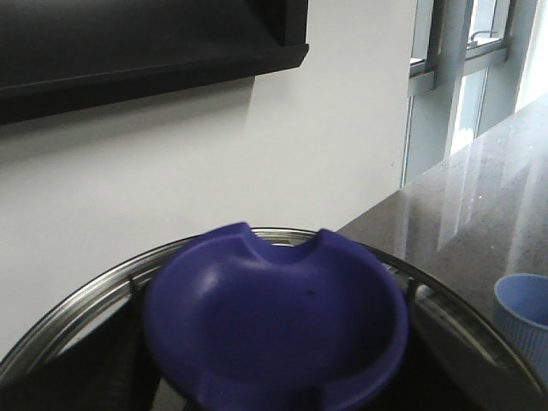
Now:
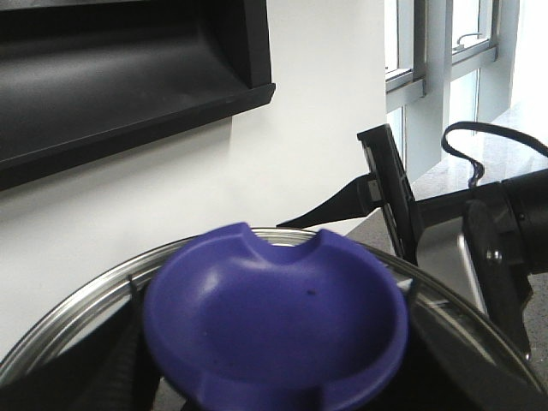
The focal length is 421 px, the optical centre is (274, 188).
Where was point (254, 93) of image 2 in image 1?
[285, 52]
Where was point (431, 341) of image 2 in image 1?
on the gripper
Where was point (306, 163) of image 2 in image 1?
[322, 141]
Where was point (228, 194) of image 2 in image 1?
[240, 164]
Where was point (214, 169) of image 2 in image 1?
[229, 135]
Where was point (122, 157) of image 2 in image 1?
[133, 108]
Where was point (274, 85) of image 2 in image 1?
[307, 46]
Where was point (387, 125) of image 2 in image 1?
moved
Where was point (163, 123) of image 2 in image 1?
[186, 71]
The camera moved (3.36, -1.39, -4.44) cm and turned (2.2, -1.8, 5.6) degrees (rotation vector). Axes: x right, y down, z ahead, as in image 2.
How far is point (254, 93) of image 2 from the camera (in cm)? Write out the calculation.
Same point in image 1: (285, 52)
Lens distortion: small
Corrected for the turn = (285, 52) rotated by (-2.2, 1.8, -5.6) degrees = (286, 68)
Parallax in x = 286 - 254 = 32 px
Pixels from centre = 286 - 274 = 12 px
Depth = (focal length × move right - pixels from centre × move ahead) / parallax = (421 × 3.36 - 12 × (-4.44)) / 32 = (1414.56 - (-53.28)) / 32 = 1467.84 / 32 = 45.9 cm
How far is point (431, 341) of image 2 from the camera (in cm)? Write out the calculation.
Same point in image 1: it moves with the camera, so can't triangulate
Depth ≈ 8.2 cm
